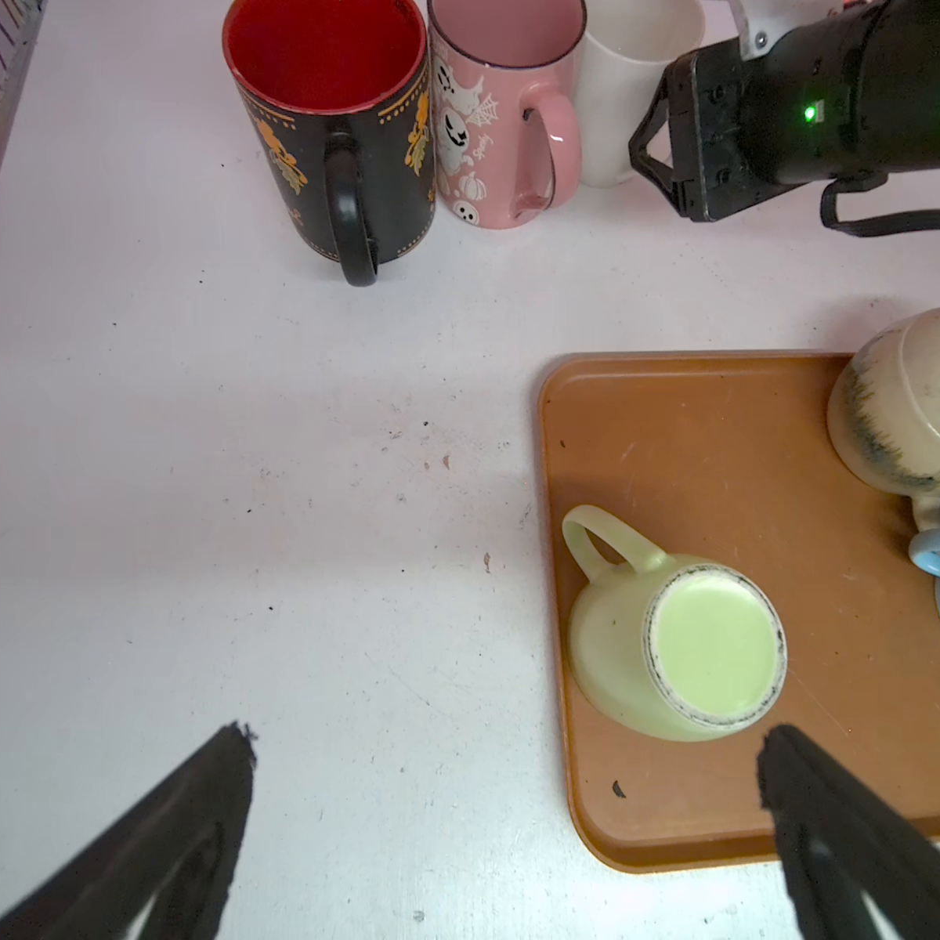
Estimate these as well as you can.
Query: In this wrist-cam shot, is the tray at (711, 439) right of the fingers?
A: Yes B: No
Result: A: Yes
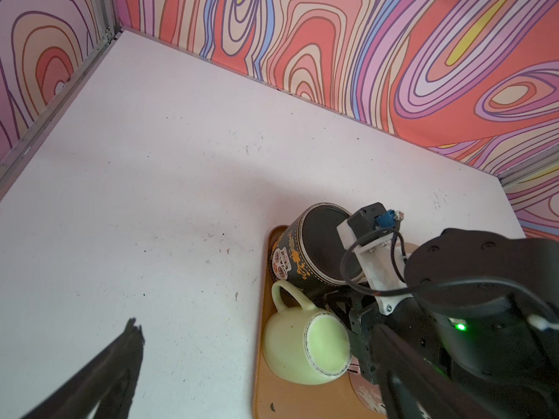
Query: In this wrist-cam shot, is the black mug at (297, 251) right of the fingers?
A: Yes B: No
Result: A: Yes
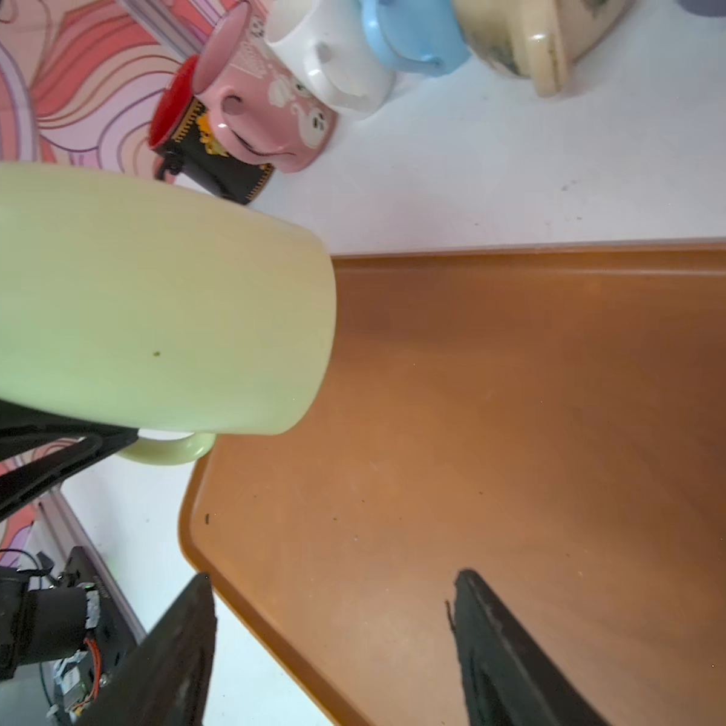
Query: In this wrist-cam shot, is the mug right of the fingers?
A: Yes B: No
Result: B: No
